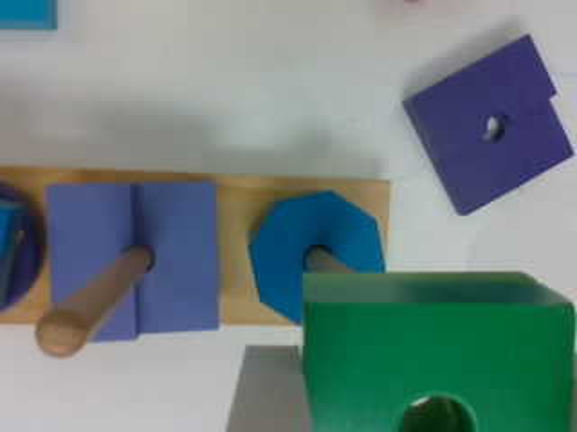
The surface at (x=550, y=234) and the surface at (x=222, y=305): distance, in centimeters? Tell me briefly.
Around 20.9 cm, point to point.

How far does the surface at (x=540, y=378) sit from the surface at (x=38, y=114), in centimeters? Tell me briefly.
About 29.7 cm, straight-line.

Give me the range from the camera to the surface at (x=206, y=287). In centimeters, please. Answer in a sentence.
That's 28.4 cm.

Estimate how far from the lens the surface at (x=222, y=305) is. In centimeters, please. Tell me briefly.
Depth: 31.6 cm.

